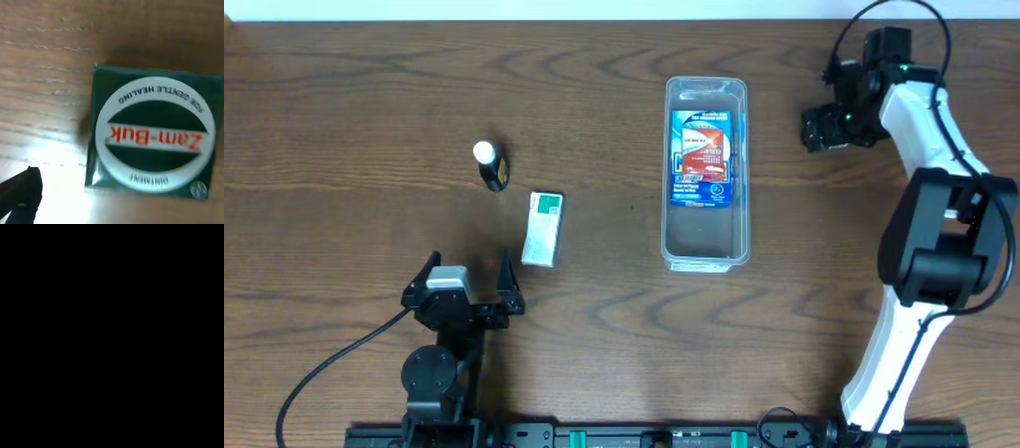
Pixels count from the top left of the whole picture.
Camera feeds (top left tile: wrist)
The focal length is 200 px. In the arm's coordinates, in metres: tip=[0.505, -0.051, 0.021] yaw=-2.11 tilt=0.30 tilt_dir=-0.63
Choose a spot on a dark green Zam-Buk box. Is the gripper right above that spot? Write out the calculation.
Dark green Zam-Buk box: at (154, 142)
Where the gripper would land: (135, 182)
Offset right in the image ≈ 0.008 m
Offset up in the image ≈ 0.021 m
Image right, in the arm's axes = (cos(yaw), sin(yaw)) = (cos(-2.11), sin(-2.11)) = (-0.513, -0.858)
Image up, in the arm's axes = (-sin(yaw), cos(yaw)) = (0.858, -0.513)
Move = offset right × image right + offset up × image up = 0.008 × (-0.513, -0.858) + 0.021 × (0.858, -0.513) = (0.014, -0.018) m
Goal = tip + move = (0.505, -0.051) + (0.014, -0.018) = (0.519, -0.069) m
Distance to move = √(0.014² + (-0.018)²) = 0.023 m
Lined up (within 0.02 m)? 0.023 ≥ 0.02, so no
